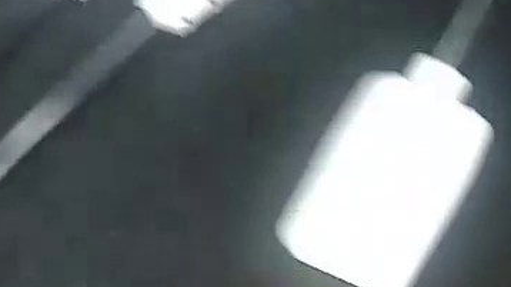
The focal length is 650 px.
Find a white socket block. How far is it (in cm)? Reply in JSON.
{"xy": [386, 183], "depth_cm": 14.2}
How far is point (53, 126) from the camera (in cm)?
16.0
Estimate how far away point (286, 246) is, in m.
0.168
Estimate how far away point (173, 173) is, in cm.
16.3
